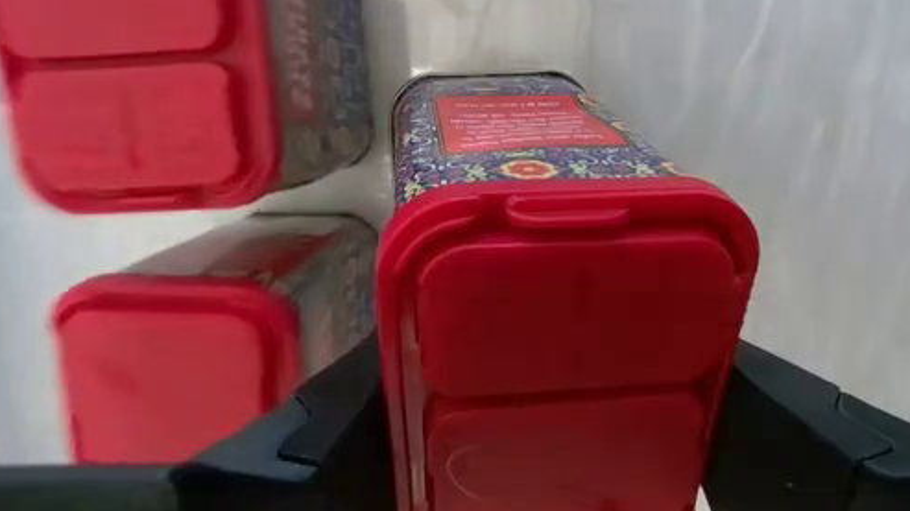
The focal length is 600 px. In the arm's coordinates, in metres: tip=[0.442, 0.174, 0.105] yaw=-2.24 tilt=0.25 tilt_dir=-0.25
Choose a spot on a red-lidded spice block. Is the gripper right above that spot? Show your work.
Red-lidded spice block: pixel (565, 371)
Going straight down, the gripper lands at: (542, 349)
Offset right in the picture ≈ 0.004 m
Offset up in the picture ≈ 0.008 m (as if seen from straight overhead; perspective puts the point's pixel below the landing spot)
Picture right, in the arm's axes = (cos(yaw), sin(yaw)) = (cos(-2.24), sin(-2.24)) = (-0.620, -0.784)
Picture up, in the arm's axes = (-sin(yaw), cos(yaw)) = (0.784, -0.620)
Move = offset right · picture right + offset up · picture up = 0.004 · (-0.620, -0.784) + 0.008 · (0.784, -0.620) = (0.004, -0.008) m
New position = tip + move = (0.442, 0.174) + (0.004, -0.008) = (0.446, 0.166) m
Length of the move = √(0.004² + (-0.008)²) = 0.009 m
Lined up (within 0.02 m)? 0.009 < 0.02, so yes
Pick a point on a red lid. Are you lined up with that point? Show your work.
Red lid: pixel (429, 463)
Going straight down, the gripper lands at: (542, 349)
Offset right in the picture ≈ -0.014 m
Offset up in the picture ≈ -0.005 m
Picture right, in the arm's axes = (cos(yaw), sin(yaw)) = (cos(-2.24), sin(-2.24)) = (-0.620, -0.784)
Picture up, in the arm's axes = (-sin(yaw), cos(yaw)) = (0.784, -0.620)
Move = offset right · picture right + offset up · picture up = -0.014 · (-0.620, -0.784) + (-0.005) · (0.784, -0.620) = (0.005, 0.014) m
New position = tip + move = (0.442, 0.174) + (0.005, 0.014) = (0.447, 0.188) m
Length of the move = √(0.005² + 0.014²) = 0.015 m
Lined up (within 0.02 m)? 0.015 < 0.02, so yes
